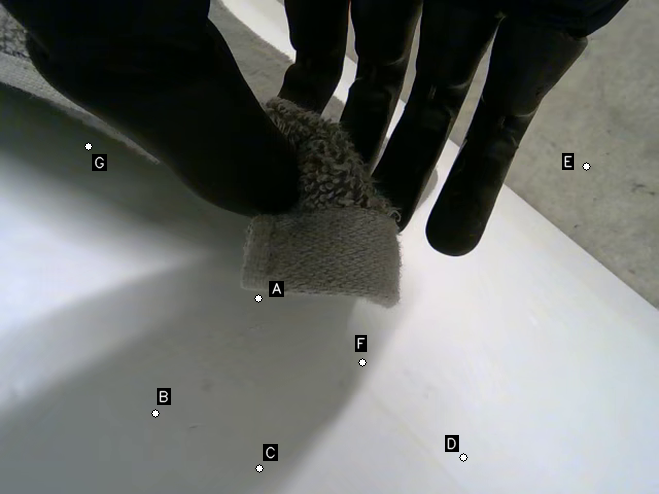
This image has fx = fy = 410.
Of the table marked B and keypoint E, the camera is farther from keypoint E.
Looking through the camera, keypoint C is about one hundred twenty-four millimetres away.
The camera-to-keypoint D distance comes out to one hundred seventy-two millimetres.
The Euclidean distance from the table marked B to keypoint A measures sixty-four millimetres.
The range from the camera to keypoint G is one hundred eighty-one millimetres.
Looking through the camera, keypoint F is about one hundred eighty millimetres away.
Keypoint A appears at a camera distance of one hundred seventy-four millimetres.
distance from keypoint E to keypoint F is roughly five hundred forty-seven millimetres
